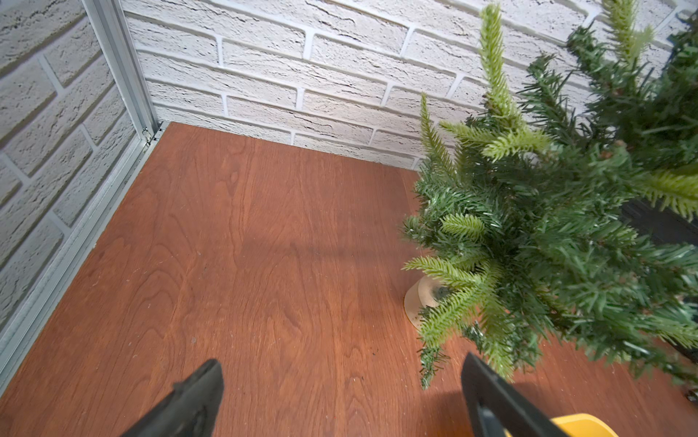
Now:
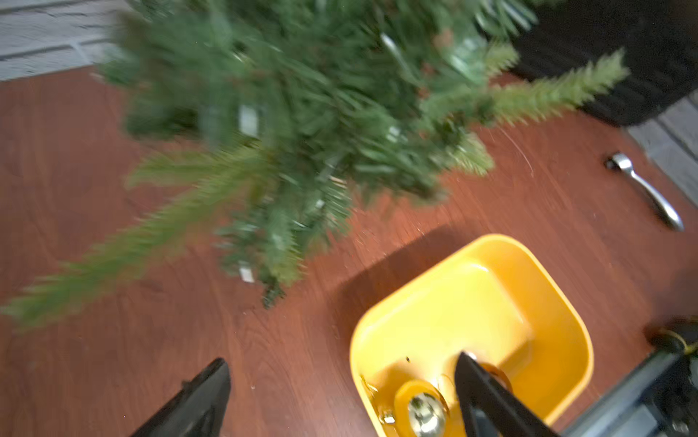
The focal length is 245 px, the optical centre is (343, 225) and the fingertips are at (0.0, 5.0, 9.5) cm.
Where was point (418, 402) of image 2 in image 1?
out of view
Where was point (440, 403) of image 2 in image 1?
out of view
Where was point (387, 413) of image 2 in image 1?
out of view
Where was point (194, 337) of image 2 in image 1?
[311, 381]
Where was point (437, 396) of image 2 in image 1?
out of view
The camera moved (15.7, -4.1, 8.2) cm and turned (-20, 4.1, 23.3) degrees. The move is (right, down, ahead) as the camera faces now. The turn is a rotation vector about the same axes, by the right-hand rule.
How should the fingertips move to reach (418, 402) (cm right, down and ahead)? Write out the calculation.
Match in image 1: out of view, so can't triangulate
Depth by eye ≈ 24.5 cm
Right of the camera ≈ 7.5 cm
Down from the camera ≈ 16.6 cm
From the fingertips = (right, down, depth) − fingertips = (7.5, 16.6, 24.5) − (0.0, 5.0, 9.5) = (7.5, 11.6, 15.0) cm
Is that point where the fingertips would close? no
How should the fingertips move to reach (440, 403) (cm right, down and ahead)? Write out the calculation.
Match in image 1: out of view, so can't triangulate
Depth by eye ≈ 24.4 cm
Right of the camera ≈ 9.7 cm
Down from the camera ≈ 16.6 cm
From the fingertips = (right, down, depth) − fingertips = (9.7, 16.6, 24.4) − (0.0, 5.0, 9.5) = (9.7, 11.6, 14.9) cm
Is that point where the fingertips would close? no
